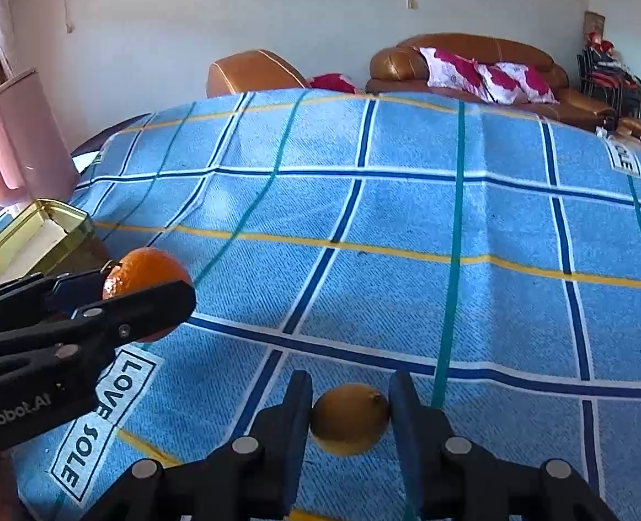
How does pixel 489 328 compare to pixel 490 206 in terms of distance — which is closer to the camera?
pixel 489 328

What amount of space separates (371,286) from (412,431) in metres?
0.114

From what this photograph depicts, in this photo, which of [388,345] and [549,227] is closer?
[388,345]

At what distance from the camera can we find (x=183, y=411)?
141 mm

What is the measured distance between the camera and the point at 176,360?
0.164 meters

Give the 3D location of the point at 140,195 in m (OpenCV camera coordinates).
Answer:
(-0.202, -0.076, 0.337)

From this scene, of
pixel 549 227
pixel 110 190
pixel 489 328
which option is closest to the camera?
pixel 489 328

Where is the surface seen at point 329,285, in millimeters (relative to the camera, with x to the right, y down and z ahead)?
(5, 14, 193)

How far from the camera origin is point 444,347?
0.150 m

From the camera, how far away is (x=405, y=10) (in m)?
2.091

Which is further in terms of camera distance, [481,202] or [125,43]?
[125,43]

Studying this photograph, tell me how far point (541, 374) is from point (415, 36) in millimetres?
2899

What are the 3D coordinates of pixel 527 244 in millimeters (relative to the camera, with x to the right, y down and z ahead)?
(134, -13, 193)

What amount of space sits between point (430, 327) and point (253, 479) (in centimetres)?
12.0

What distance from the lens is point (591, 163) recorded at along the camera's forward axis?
20.4cm

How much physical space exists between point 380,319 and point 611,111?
347.0 centimetres

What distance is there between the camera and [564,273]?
0.558 ft

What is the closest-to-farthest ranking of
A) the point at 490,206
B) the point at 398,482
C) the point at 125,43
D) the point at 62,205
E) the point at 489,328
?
the point at 398,482, the point at 489,328, the point at 490,206, the point at 62,205, the point at 125,43

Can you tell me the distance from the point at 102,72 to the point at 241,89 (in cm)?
156.2

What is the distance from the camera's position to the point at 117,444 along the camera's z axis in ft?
0.415

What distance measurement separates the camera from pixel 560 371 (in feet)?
0.416

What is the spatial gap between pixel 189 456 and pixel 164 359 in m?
0.060

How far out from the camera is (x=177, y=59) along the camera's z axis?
191.9 cm
